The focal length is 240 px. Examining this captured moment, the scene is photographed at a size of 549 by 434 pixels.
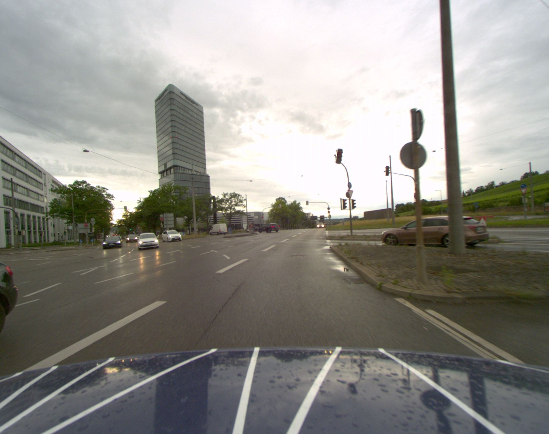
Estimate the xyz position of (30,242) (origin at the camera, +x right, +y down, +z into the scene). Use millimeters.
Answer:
(-49595, 5185, 45091)

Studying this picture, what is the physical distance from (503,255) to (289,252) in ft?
26.8

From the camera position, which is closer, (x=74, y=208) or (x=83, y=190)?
(x=74, y=208)

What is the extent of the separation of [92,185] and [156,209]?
58.0 feet

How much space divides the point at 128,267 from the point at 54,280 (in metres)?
2.60

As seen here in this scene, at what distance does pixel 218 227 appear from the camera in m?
56.5

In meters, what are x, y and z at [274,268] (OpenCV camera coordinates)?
(-0.04, 1.87, 8.73)

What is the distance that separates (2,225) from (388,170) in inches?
2583

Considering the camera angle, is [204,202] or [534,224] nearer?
[534,224]

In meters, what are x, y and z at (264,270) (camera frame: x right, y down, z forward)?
(-0.41, 1.88, 8.42)

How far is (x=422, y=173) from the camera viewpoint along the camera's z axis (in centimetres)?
526

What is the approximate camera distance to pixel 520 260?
7.41 meters

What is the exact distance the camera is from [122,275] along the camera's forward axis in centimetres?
863

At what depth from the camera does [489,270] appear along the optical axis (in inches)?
250

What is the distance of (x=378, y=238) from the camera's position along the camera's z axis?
16.9m

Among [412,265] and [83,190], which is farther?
[83,190]

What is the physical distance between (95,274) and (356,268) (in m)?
9.95

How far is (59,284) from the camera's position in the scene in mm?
7539

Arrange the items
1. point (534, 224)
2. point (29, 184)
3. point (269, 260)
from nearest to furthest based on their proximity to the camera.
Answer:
point (269, 260) → point (534, 224) → point (29, 184)

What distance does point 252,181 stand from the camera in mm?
46125

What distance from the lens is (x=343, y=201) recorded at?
20.1 metres

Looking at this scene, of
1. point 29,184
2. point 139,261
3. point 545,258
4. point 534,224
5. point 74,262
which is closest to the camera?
point 545,258

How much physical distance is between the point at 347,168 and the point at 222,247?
1197cm
